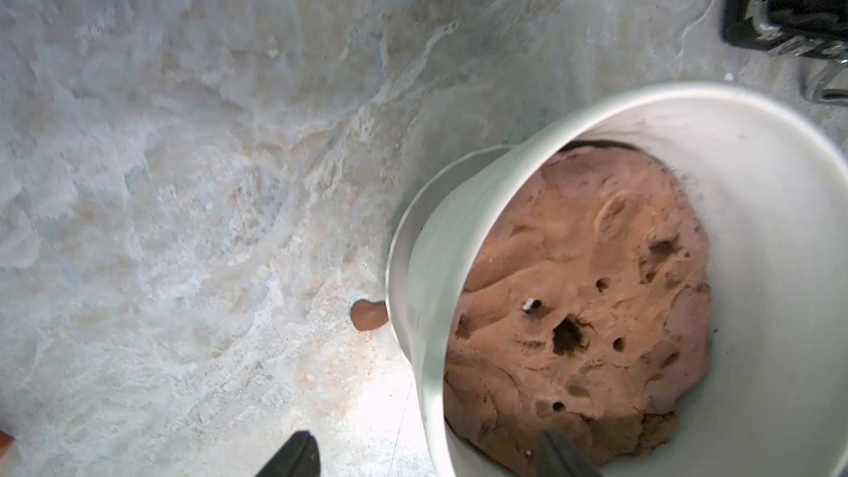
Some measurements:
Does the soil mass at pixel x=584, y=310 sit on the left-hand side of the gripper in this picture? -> No
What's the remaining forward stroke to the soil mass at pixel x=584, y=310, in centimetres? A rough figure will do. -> Roughly 9 cm.
